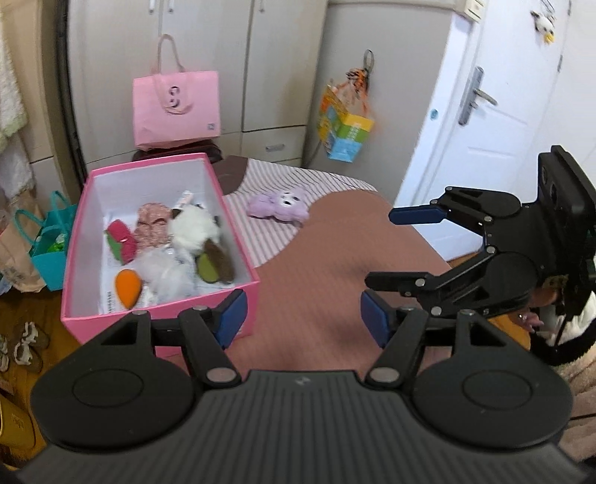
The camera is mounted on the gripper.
As seen in the photo, which lies farther from the camera: the pink patterned cloth at (151, 225) or the purple plush toy at (279, 205)?
The purple plush toy
Using depth, how far is the pink patterned cloth at (151, 225) from the bed at (335, 260)?
0.297 metres
Is the orange plush carrot at (128, 286) out past 0.2 metres from the camera?
Yes
Find the distance between the white crumpled bag at (165, 271) and the camera.
0.306 metres
